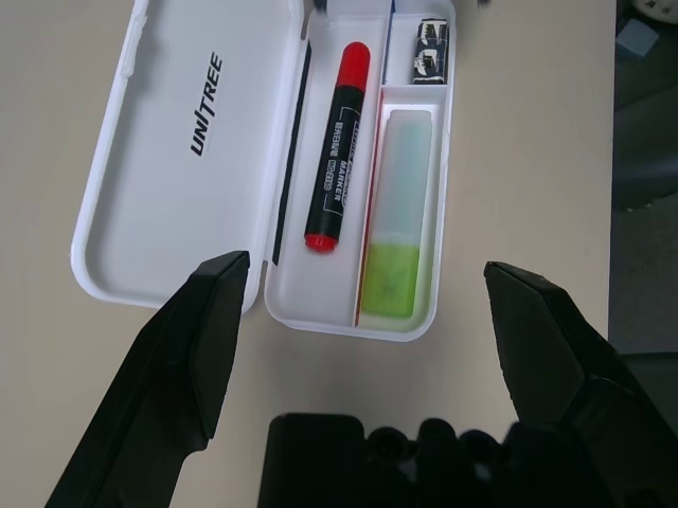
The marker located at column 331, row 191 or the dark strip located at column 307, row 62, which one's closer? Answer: the marker
